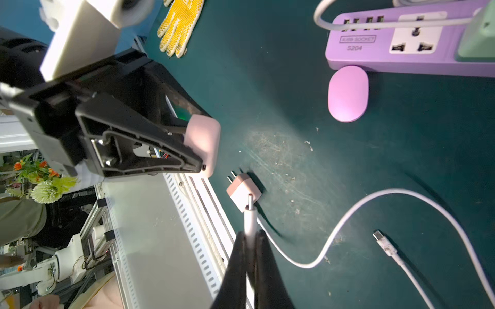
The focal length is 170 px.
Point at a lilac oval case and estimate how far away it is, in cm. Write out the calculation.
Location: (349, 84)
Opposite edges: (348, 66), (348, 121)
Size in the image = 121 - 66 = 55 px
Physical size: about 6.0 cm
Depth = focal length * physical size / size in the image = 170 * 6.0 / 55 = 18.5 cm
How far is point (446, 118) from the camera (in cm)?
17.3
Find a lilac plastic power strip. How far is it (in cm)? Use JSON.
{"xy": [361, 48], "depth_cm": 18.8}
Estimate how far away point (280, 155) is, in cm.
27.0
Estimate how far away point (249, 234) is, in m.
0.089
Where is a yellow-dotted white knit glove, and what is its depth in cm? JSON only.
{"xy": [176, 28], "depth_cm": 41.0}
